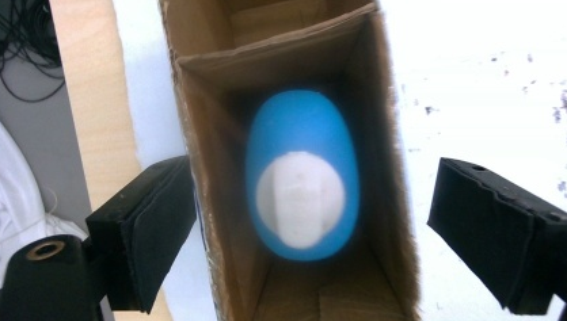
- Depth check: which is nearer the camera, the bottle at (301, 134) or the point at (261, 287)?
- The bottle at (301, 134)
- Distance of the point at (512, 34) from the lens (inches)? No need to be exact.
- About 11 in
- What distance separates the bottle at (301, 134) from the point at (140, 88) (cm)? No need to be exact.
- About 26 cm
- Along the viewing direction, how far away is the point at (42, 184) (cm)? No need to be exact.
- About 106 cm
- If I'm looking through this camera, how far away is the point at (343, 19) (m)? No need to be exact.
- About 0.13 m
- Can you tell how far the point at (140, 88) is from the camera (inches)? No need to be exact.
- About 13 in
